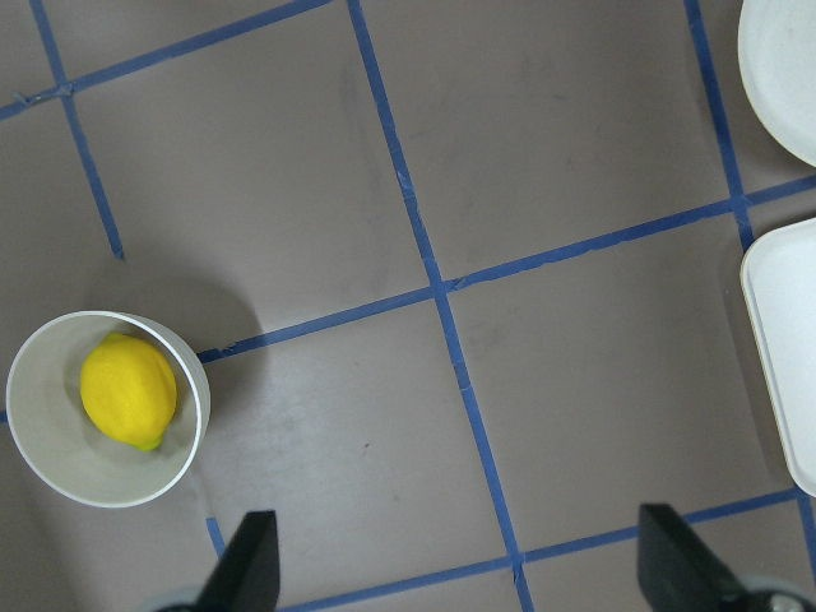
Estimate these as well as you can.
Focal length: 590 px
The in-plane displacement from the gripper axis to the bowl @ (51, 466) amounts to 11 inches to the left and 4 inches down.
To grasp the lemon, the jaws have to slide left.
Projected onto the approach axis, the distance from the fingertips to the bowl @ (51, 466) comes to 11 inches.
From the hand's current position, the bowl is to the left.
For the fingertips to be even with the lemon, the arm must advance 11 inches.
